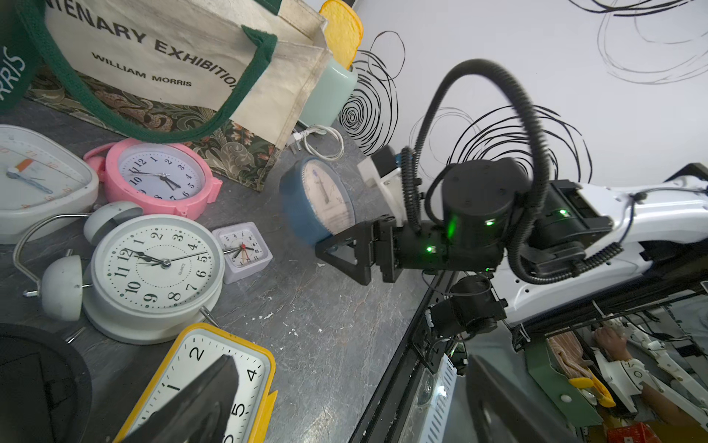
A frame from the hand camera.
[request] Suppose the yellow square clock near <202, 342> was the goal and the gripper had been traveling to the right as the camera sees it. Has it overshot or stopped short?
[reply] Overshot.
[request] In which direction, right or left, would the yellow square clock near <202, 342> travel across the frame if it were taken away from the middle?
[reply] Left.
